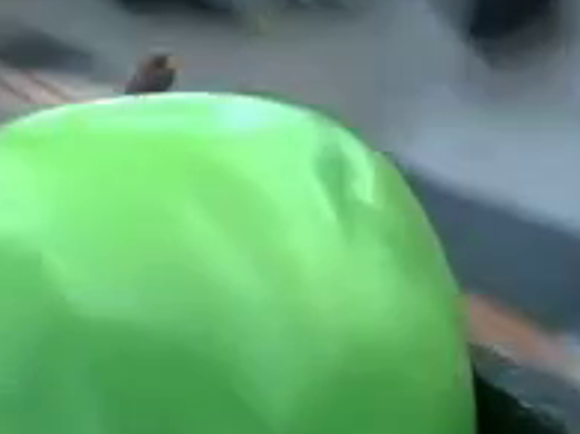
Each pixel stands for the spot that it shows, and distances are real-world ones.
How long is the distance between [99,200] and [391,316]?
0.028m

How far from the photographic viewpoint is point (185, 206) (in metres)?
0.085

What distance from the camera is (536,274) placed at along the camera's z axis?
2414 mm

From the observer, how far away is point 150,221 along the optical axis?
83mm

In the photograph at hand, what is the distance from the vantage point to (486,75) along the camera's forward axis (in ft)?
12.438

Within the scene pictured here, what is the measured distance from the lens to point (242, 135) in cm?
9.4

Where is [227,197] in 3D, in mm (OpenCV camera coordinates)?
(-6, -2, 87)

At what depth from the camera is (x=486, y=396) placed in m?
0.102

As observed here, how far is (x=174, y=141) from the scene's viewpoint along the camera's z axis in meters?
0.090

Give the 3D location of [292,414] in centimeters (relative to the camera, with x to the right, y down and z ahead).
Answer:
(0.0, 1.6, 8.2)

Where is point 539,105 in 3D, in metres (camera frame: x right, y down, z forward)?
(0.777, -0.363, 3.451)

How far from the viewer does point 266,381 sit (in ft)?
0.269

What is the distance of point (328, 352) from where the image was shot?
85 mm
